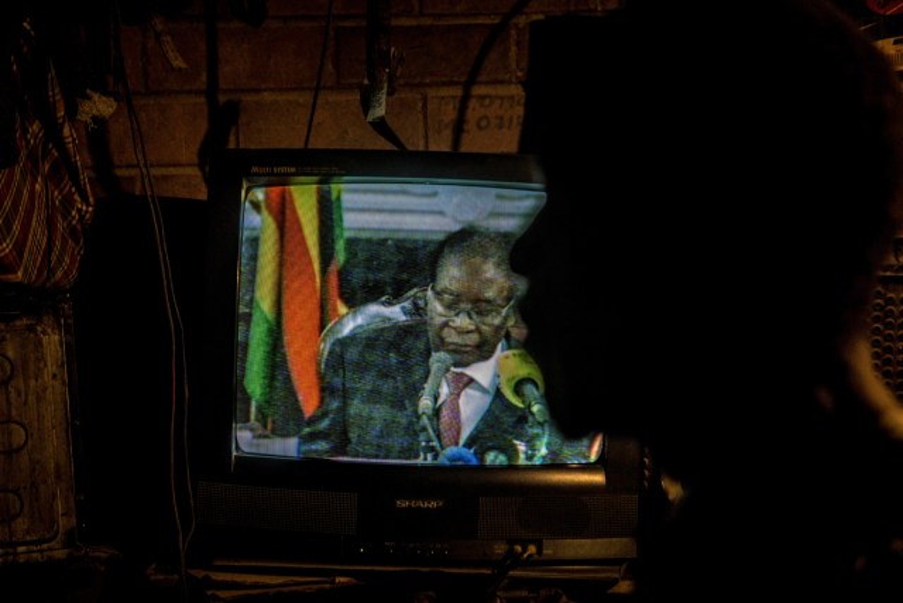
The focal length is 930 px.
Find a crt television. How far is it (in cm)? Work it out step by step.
Position in the image: (298, 301)
Opposite edges: (251, 153), (463, 564)
Size in pixels = sqrt((463 - 251)^2 + (564 - 153)^2) = 462 px
Real size: about 51.0 cm
Distance from the camera = focal length * real size / size in pixels = 930 * 51.0 / 462 = 102.7 cm
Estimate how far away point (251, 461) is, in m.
1.03
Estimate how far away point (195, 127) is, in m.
1.30
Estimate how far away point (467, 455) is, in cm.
104.0
